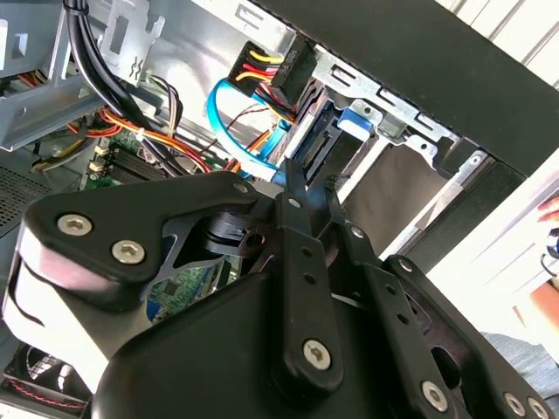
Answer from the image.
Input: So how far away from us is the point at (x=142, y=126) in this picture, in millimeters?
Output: Its depth is about 248 mm.
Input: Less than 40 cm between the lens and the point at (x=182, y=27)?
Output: Yep.
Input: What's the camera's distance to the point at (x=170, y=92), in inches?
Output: Estimated at 11.1 in.
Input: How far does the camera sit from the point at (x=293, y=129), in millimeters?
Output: The camera is 215 mm from the point at (x=293, y=129).
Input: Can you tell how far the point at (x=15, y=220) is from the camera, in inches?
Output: Around 11.5 in.
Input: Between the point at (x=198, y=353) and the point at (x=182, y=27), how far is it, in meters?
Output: I'd say 0.311 m.
